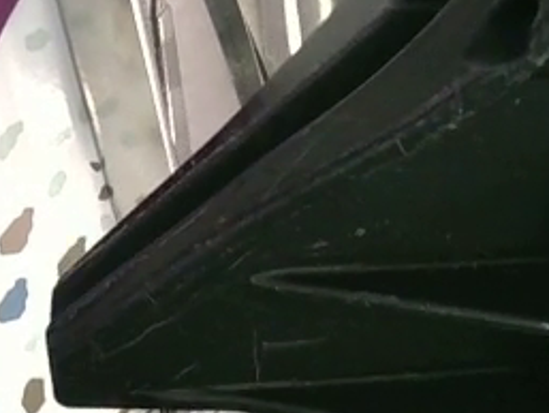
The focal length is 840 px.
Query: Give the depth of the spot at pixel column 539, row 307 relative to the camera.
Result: 111mm
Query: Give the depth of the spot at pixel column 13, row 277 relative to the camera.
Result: 307mm
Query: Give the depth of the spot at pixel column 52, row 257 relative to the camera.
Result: 322mm
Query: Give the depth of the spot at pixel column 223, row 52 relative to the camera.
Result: 387mm
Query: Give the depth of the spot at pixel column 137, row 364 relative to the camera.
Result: 123mm
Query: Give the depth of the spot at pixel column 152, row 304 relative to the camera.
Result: 116mm
